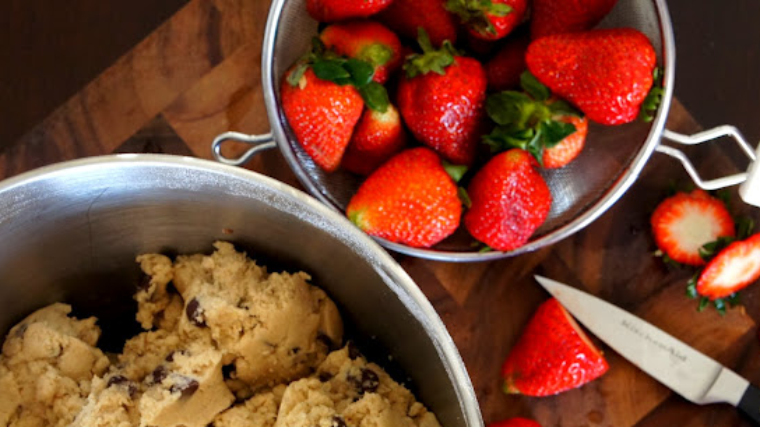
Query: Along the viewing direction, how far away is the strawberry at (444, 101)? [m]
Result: around 0.463 m
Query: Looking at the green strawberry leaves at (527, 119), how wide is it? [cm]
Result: around 3.2 cm
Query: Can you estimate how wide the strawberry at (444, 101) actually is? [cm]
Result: around 3.1 cm
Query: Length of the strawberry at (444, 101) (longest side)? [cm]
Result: around 4.9 cm
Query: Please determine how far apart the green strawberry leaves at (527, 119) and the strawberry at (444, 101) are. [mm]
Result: around 30 mm
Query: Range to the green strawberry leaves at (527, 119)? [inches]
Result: around 18.3 in
